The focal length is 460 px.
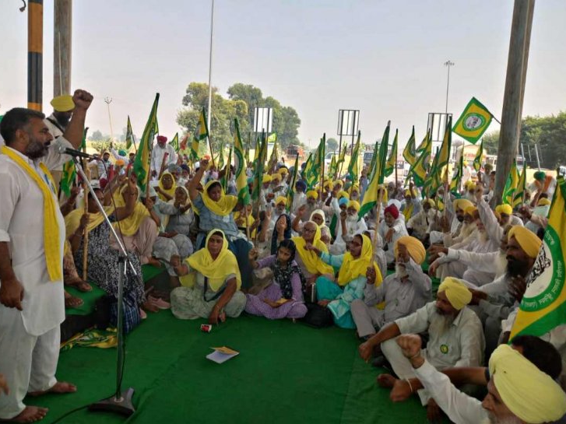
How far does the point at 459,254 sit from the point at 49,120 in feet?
13.5

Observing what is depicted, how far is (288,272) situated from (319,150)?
5.02 metres

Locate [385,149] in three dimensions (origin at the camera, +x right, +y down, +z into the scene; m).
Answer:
(1.22, -0.74, 5.45)

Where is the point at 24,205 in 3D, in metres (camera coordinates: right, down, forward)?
(-1.35, -0.03, 2.39)

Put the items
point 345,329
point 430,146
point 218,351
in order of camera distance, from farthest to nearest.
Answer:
point 430,146 > point 345,329 > point 218,351

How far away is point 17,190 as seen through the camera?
235 centimetres

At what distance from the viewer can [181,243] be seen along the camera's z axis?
593cm

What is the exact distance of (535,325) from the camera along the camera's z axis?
2210mm

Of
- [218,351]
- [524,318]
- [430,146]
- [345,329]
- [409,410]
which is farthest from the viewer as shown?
[430,146]

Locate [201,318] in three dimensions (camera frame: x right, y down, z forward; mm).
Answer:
(-797, 1040, 4464)

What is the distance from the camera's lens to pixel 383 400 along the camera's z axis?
316cm

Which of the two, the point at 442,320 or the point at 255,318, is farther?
the point at 255,318

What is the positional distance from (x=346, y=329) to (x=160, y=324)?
1770mm

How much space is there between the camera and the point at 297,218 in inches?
277

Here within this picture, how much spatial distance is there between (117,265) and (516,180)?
6.57 m

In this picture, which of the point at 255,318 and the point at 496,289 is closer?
the point at 496,289

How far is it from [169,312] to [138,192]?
1.45m

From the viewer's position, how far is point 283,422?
284cm

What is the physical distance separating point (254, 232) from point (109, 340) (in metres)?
3.35

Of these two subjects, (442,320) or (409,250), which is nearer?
(442,320)

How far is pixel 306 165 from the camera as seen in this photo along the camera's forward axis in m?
11.8

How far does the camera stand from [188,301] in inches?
177

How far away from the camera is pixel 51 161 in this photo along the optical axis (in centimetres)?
282
